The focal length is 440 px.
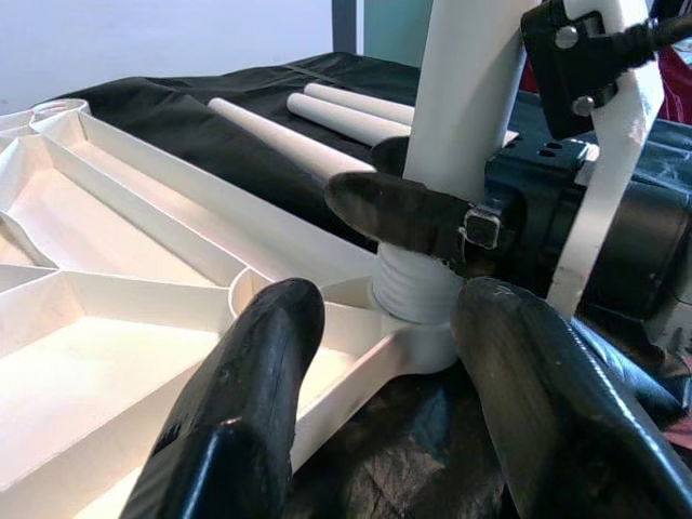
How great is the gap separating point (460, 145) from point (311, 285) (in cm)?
8.9

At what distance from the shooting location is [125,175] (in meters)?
0.354

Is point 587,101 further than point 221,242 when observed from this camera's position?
No

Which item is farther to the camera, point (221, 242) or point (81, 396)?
point (221, 242)

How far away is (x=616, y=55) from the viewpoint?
0.111 m

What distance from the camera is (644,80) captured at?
0.379ft

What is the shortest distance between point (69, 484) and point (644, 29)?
204 mm

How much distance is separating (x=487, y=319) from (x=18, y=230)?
0.288 meters

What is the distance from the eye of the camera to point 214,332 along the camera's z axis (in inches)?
8.05

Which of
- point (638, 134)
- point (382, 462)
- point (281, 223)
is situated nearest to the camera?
point (638, 134)

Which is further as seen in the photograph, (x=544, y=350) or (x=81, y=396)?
(x=81, y=396)

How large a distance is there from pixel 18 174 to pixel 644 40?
39.6 centimetres

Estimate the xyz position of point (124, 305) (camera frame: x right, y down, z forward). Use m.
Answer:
(-0.107, 0.022, 0.209)

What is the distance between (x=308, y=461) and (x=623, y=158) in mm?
140

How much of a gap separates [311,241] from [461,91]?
4.95 inches

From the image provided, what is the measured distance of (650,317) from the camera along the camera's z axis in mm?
133

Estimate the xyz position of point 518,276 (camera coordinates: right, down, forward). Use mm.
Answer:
(55, 6, 145)

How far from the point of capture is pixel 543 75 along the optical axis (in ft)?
0.412

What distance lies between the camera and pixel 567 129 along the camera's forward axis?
12.7cm

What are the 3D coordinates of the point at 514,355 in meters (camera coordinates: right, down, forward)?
(0.027, 0.016, 0.072)

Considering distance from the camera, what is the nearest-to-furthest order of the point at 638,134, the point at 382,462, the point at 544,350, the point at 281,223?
the point at 544,350
the point at 638,134
the point at 382,462
the point at 281,223

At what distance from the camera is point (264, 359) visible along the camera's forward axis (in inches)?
2.69

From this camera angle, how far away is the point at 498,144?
0.520 ft
